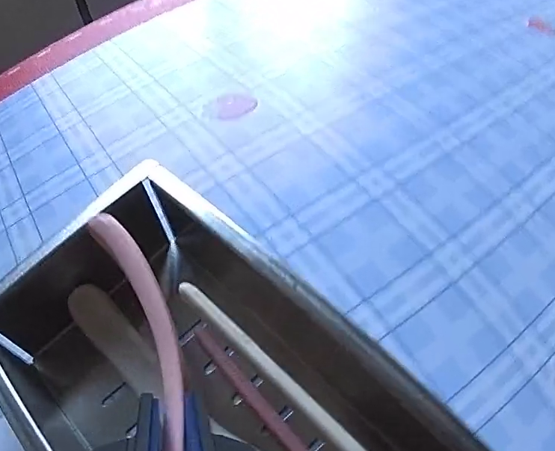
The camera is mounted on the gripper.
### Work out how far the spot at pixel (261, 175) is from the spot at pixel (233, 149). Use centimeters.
About 2.3 cm, straight-line.

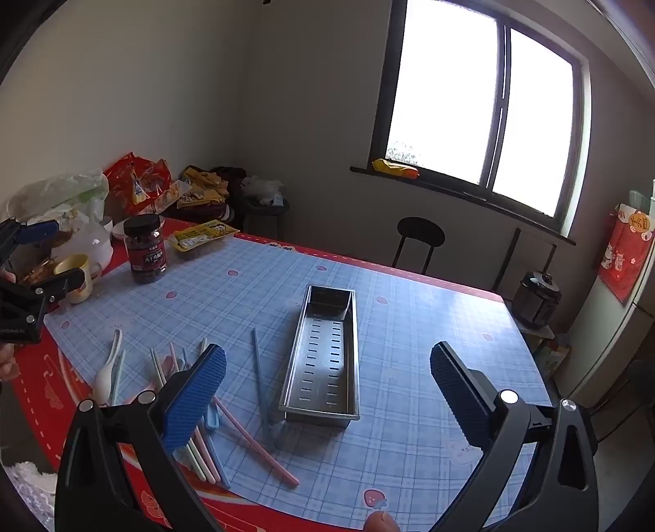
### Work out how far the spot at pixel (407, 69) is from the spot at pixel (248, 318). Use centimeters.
About 150.5 cm, straight-line.

